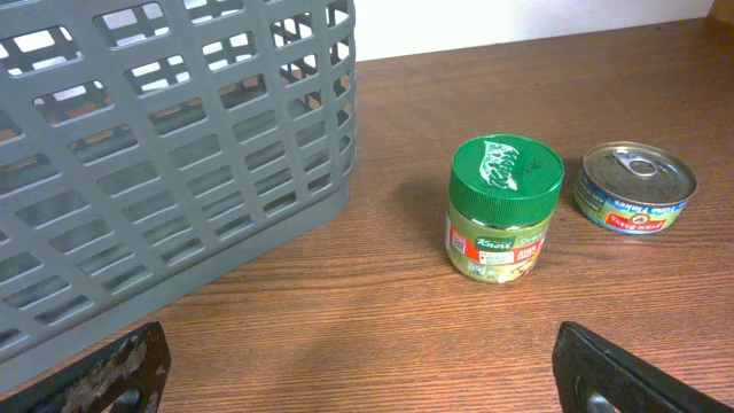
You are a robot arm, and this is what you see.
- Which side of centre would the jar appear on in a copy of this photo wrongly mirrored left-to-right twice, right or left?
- right
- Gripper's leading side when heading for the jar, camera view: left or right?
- right
